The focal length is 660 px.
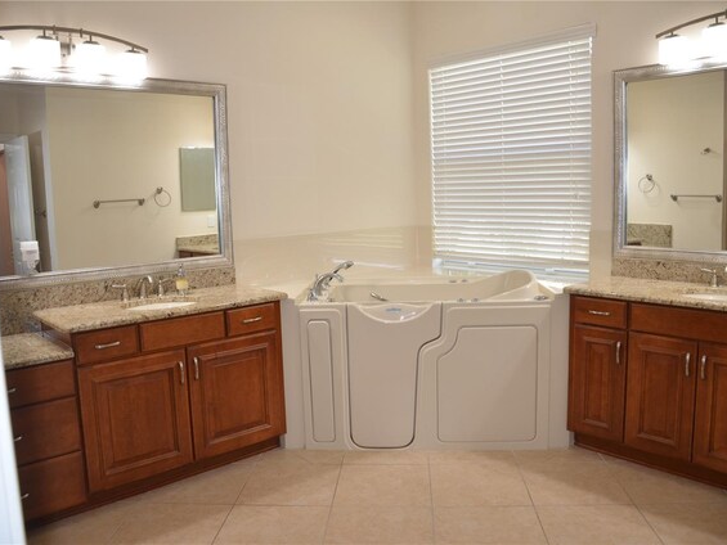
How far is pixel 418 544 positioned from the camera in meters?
2.47

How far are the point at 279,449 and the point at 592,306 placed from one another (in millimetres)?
1704

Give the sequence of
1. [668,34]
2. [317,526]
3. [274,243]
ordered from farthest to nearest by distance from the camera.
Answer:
[274,243]
[668,34]
[317,526]

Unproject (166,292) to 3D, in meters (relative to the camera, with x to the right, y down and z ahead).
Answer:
(-1.00, 0.10, 3.38)

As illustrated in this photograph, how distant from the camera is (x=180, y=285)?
11.0ft

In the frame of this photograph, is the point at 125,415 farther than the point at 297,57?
No

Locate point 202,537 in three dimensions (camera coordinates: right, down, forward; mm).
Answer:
(-620, 1025, 2571)

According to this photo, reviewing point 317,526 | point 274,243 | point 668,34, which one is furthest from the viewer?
point 274,243

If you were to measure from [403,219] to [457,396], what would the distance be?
162 cm

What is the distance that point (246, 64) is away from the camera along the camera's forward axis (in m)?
3.68

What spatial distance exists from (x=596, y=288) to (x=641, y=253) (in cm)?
49

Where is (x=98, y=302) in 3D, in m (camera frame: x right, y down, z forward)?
(-1.26, 0.14, 3.17)

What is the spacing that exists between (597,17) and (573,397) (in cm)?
202

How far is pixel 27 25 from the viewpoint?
9.60 feet

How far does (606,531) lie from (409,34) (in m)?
3.35

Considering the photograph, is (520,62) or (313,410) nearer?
(313,410)

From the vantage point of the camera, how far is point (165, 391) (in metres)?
2.91

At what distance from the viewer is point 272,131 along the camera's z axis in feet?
12.5

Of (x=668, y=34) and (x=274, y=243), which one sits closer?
(x=668, y=34)

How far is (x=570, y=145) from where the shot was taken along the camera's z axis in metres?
3.78

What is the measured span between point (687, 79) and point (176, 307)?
265 cm

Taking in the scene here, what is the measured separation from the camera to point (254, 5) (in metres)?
3.69

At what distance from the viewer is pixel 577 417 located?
3.22 m
